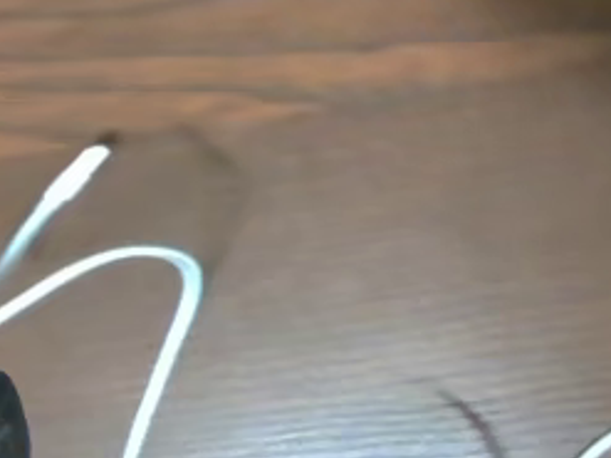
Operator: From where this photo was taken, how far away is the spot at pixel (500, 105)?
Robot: 305 millimeters
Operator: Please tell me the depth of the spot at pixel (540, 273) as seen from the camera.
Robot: 300 millimeters
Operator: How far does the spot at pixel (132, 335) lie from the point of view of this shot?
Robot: 332 millimeters
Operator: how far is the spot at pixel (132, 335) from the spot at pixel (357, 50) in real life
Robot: 143 millimeters
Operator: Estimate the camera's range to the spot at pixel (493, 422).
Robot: 302 millimeters
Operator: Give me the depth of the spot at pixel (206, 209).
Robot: 327 millimeters
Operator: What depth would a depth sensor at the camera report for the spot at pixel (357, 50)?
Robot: 317 millimeters
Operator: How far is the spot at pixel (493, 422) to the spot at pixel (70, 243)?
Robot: 181 millimeters
